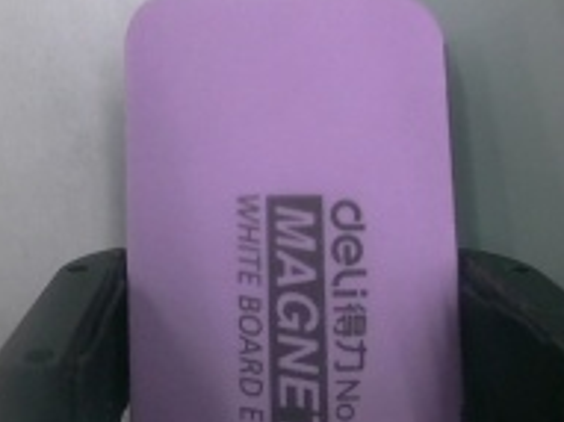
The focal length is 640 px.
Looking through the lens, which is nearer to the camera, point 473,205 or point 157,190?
point 157,190

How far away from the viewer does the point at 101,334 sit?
0.237 ft

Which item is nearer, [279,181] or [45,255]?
[279,181]

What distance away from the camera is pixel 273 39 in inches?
3.39

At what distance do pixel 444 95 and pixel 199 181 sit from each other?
0.113 feet

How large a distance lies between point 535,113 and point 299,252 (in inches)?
1.87

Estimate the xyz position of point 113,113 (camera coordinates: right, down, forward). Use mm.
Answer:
(-33, -19, 123)

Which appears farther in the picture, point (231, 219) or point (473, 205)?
point (473, 205)

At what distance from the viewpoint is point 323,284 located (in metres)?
0.082

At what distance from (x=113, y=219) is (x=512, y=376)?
0.248 ft

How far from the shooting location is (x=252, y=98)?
3.33 inches

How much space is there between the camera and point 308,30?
0.087 meters

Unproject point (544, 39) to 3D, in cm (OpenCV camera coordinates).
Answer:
(3.9, -2.6, 10.2)

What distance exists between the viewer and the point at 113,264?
8.6 centimetres

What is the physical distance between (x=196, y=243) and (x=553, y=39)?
62mm

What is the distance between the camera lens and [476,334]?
82 millimetres

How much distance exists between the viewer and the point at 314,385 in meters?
0.080

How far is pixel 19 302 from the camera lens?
114mm

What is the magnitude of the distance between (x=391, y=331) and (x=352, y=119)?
0.028 m

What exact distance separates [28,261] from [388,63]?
7.3 cm

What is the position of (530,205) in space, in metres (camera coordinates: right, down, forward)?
(0.039, -0.001, 0.106)
